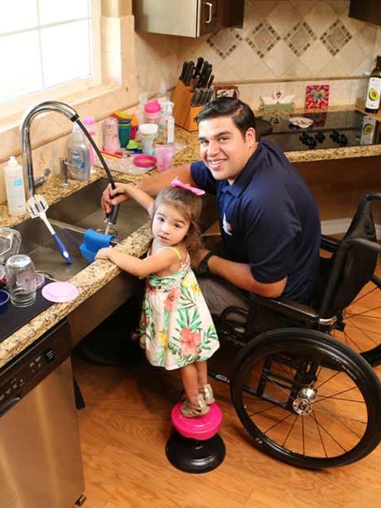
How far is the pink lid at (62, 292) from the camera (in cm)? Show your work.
Edges: (41, 292), (78, 292)
Physical span across the line of sight ≈ 10.7 cm
Span in the image = 78 − 41 = 37 px
Focal length ≈ 600 px
Depth = focal length × physical span / span in the image = 600 × 10.7 / 37 = 173.5 cm
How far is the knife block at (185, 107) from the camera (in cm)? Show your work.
Edges: (187, 85), (187, 131)
Physical span across the line of sight ≈ 23.3 cm
Span in the image = 131 − 85 = 46 px
Depth = focal length × physical span / span in the image = 600 × 23.3 / 46 = 303.9 cm
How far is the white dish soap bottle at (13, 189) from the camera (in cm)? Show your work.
Edges: (11, 156), (18, 216)
Physical span across the line of sight ≈ 21.4 cm
Span in the image = √((18 − 11)² + (216 − 156)²) = 60 px
Depth = focal length × physical span / span in the image = 600 × 21.4 / 60 = 214.0 cm
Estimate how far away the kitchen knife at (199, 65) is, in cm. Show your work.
Edges: (200, 56), (197, 77)
Physical span across the line of sight ≈ 10.5 cm
Span in the image = √((200 − 197)² + (77 − 56)²) = 21 px
Depth = focal length × physical span / span in the image = 600 × 10.5 / 21 = 300.0 cm
